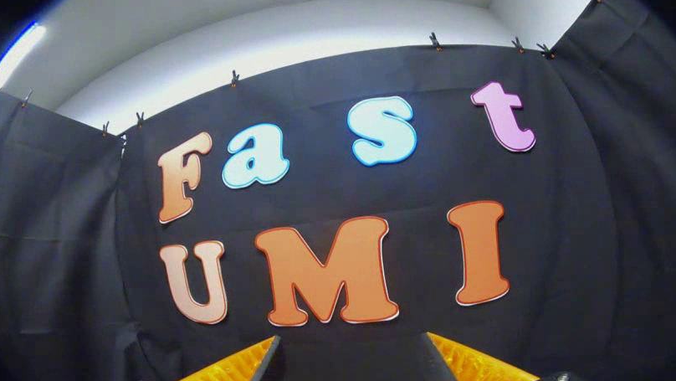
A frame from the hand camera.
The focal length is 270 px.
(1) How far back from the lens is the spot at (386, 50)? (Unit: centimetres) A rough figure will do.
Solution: Roughly 86 cm.
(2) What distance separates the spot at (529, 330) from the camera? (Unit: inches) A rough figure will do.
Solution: About 20 in.
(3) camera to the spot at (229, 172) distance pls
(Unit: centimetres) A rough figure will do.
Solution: It's about 81 cm away.
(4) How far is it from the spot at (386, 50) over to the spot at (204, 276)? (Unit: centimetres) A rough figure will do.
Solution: Around 106 cm.
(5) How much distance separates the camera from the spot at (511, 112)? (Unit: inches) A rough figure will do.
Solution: I'd say 27 in.
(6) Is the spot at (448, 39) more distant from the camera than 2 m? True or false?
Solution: False.
